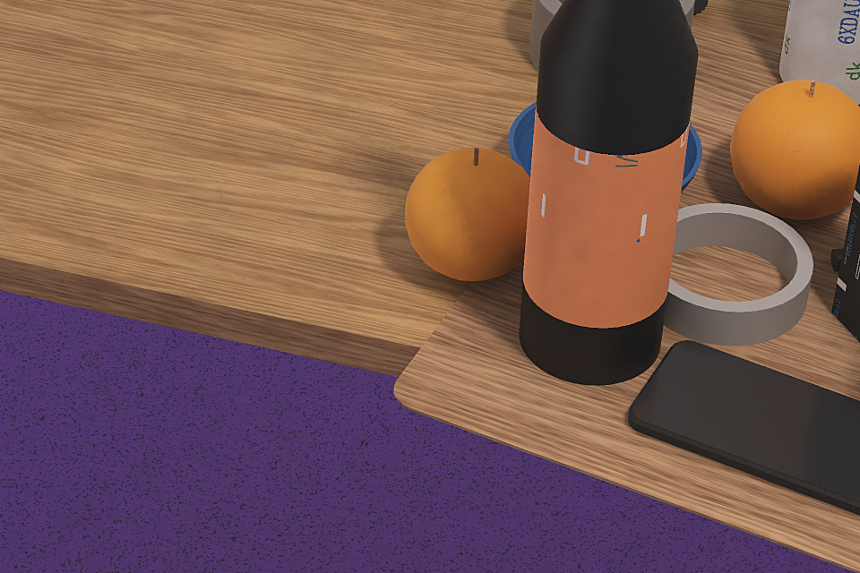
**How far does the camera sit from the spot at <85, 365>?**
2.47 m

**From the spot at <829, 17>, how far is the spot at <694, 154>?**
0.13 m

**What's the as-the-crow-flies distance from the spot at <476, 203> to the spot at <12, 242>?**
0.26 m

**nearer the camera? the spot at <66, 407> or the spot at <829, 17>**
the spot at <829, 17>

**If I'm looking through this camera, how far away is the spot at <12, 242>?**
1.28 m

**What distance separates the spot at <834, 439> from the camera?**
1.16 m

